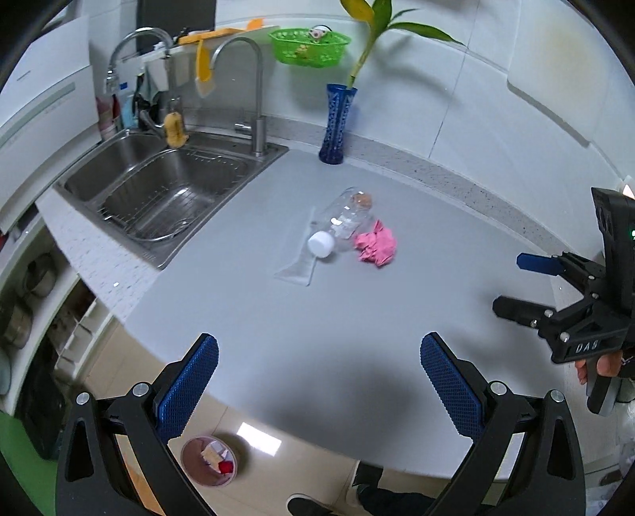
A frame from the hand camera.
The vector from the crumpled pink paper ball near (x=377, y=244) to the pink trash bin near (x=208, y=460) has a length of 102 cm.
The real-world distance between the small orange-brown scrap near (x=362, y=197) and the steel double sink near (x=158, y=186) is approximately 54 cm.
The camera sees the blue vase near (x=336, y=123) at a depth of 42 cm.
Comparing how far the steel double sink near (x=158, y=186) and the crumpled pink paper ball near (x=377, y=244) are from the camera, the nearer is the crumpled pink paper ball.
